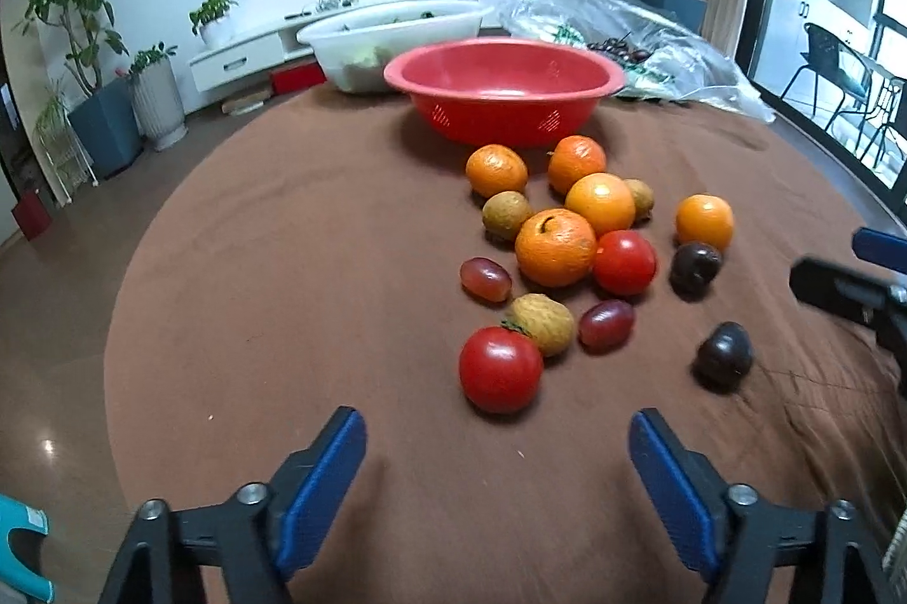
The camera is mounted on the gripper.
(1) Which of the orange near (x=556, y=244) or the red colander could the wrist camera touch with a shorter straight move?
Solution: the orange
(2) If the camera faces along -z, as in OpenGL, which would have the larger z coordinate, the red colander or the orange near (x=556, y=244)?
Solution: the orange
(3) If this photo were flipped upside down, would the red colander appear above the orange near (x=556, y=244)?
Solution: no
